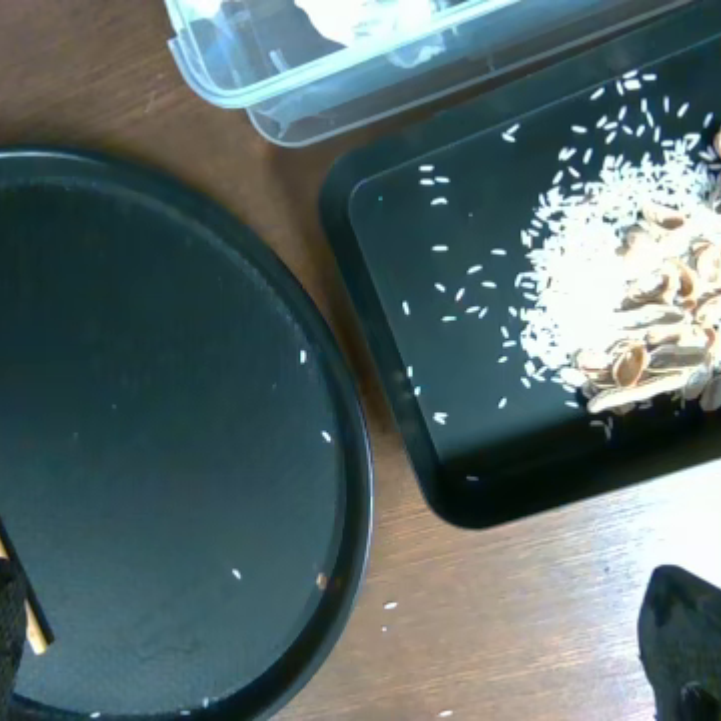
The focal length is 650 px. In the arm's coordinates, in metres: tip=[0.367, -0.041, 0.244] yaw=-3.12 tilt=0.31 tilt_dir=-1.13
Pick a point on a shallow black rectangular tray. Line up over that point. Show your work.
Shallow black rectangular tray: at (495, 461)
Spot straight below the gripper: (393, 359)
Offset right in the picture ≈ 0.054 m
Offset up in the picture ≈ -0.053 m
Picture right, in the arm's axes = (cos(yaw), sin(yaw)) = (cos(-3.12), sin(-3.12)) = (-1.000, -0.022)
Picture up, in the arm's axes = (-sin(yaw), cos(yaw)) = (0.022, -1.000)
Move = offset right × picture right + offset up × picture up = 0.054 × (-1.000, -0.022) + (-0.053) × (0.022, -1.000) = (-0.055, 0.052) m
Target = tip + move = (0.367, -0.041) + (-0.055, 0.052) = (0.312, 0.011) m
Length of the move = √((-0.055)² + 0.052²) = 0.076 m
Lined up before moving (within 0.02 m)? 0.076 ≥ 0.02, so no
